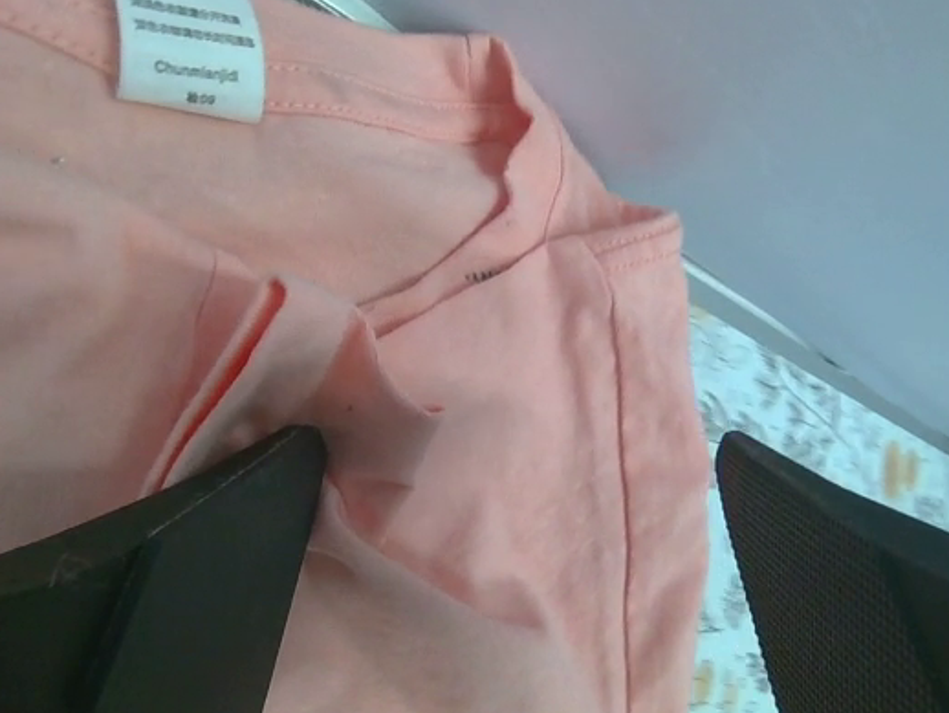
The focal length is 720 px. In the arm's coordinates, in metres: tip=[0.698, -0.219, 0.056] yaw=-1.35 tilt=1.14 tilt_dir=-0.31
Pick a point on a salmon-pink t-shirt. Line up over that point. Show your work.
Salmon-pink t-shirt: pixel (392, 264)
Going straight down, the gripper lands at: (434, 438)
Offset right in the picture ≈ -0.006 m
Offset up in the picture ≈ 0.040 m
Picture right, in the arm's axes = (cos(yaw), sin(yaw)) = (cos(-1.35), sin(-1.35)) = (0.219, -0.976)
Picture up, in the arm's axes = (-sin(yaw), cos(yaw)) = (0.976, 0.219)
Move = offset right * picture right + offset up * picture up = -0.006 * (0.219, -0.976) + 0.040 * (0.976, 0.219) = (0.038, 0.015) m
New position = tip + move = (0.698, -0.219) + (0.038, 0.015) = (0.736, -0.204) m
Length of the move = sqrt(0.038^2 + 0.015^2) = 0.041 m
Already lined up (within 0.02 m)? 0.041 >= 0.02, so no
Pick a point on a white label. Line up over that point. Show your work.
White label: pixel (193, 50)
Going straight down, the gripper lands at: (434, 438)
Offset right in the picture ≈ -0.054 m
Offset up in the picture ≈ 0.075 m
Picture right, in the arm's axes = (cos(yaw), sin(yaw)) = (cos(-1.35), sin(-1.35)) = (0.219, -0.976)
Picture up, in the arm's axes = (-sin(yaw), cos(yaw)) = (0.976, 0.219)
Move = offset right * picture right + offset up * picture up = -0.054 * (0.219, -0.976) + 0.075 * (0.976, 0.219) = (0.061, 0.069) m
New position = tip + move = (0.698, -0.219) + (0.061, 0.069) = (0.759, -0.150) m
Length of the move = sqrt(0.061^2 + 0.069^2) = 0.092 m
Already lined up (within 0.02 m)? 0.092 >= 0.02, so no
